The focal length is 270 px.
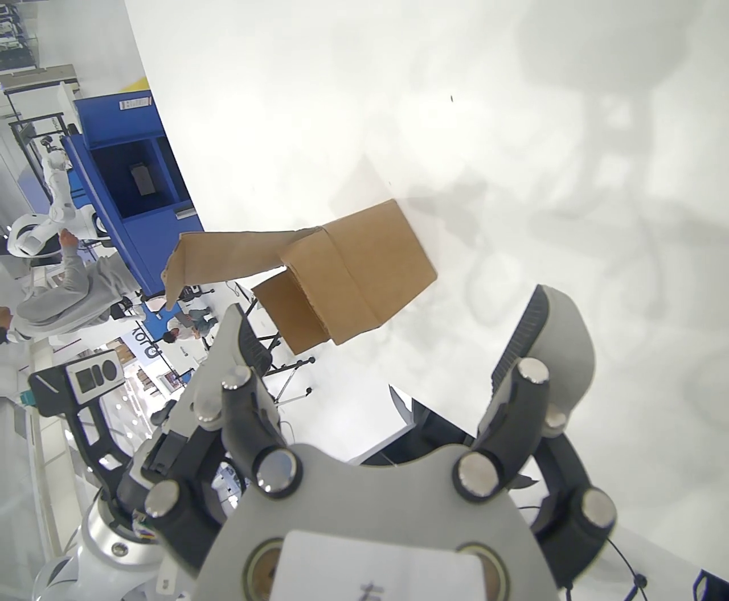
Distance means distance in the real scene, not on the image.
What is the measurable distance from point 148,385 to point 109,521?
5.222m

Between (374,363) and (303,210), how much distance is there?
216 mm

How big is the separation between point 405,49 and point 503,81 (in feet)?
0.217

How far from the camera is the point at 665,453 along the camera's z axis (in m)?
0.172

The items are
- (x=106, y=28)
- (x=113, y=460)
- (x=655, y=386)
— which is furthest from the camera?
(x=106, y=28)

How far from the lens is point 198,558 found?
2.04 inches

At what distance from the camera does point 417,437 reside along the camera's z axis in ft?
2.559

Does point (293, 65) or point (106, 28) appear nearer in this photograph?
point (293, 65)

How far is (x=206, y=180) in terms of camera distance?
1.485ft

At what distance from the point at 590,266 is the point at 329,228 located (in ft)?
0.512

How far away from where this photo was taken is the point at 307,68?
0.216m

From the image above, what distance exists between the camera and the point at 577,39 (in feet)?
0.377

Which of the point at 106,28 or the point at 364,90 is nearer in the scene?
the point at 364,90

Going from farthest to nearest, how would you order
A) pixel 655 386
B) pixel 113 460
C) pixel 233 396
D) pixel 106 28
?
pixel 106 28, pixel 113 460, pixel 655 386, pixel 233 396

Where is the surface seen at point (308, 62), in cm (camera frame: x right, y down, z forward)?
(-5.4, -18.2, 21.3)

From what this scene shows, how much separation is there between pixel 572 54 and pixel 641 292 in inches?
4.95

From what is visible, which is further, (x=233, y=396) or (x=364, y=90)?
(x=364, y=90)

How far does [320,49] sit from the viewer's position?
20.0 cm

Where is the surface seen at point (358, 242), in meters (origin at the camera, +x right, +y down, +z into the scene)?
(-0.010, -0.031, 0.188)

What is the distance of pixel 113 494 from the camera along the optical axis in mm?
177

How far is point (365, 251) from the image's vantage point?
190 millimetres

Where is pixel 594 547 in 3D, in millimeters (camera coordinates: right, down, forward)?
(48, 57, 54)

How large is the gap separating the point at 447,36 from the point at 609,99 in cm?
9.0
